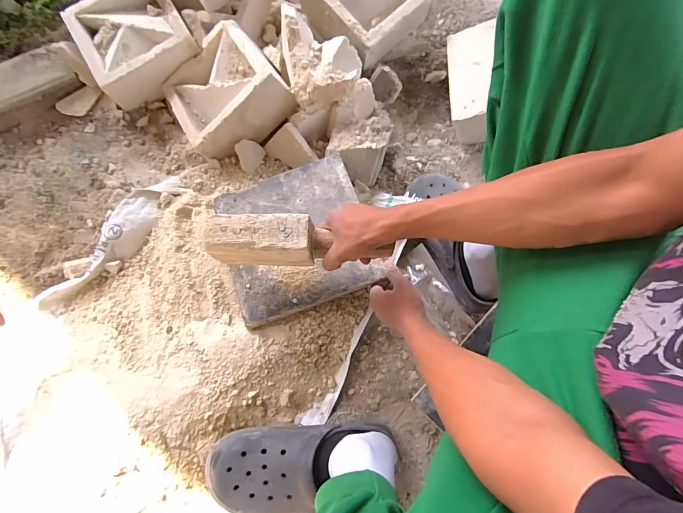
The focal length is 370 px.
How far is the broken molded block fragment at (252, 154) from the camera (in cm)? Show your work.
Endpoints: (249, 140), (249, 173)
Real span ~ 6.5 cm
Apparent span = 173 - 140 = 33 px
Depth = focal length * real span / apparent span = 370 * 6.5 / 33 = 72.9 cm
